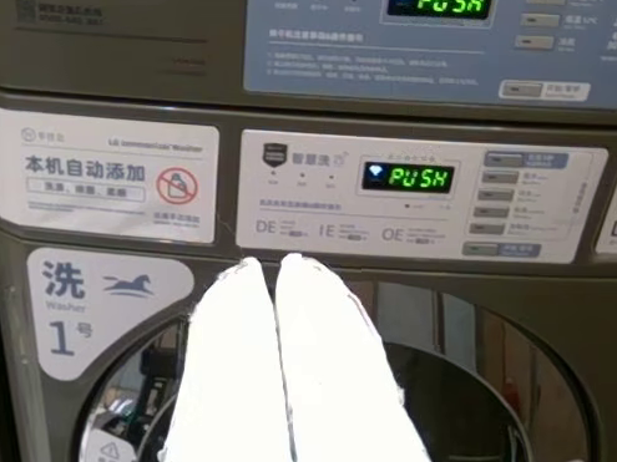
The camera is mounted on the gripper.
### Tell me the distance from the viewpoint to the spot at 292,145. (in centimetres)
64.4 cm

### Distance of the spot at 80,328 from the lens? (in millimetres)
734 mm

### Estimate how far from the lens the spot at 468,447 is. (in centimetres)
84.0 cm

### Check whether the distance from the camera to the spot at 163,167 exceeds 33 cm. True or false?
true

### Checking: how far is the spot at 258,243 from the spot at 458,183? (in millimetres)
166 mm

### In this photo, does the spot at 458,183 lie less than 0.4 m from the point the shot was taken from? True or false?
false

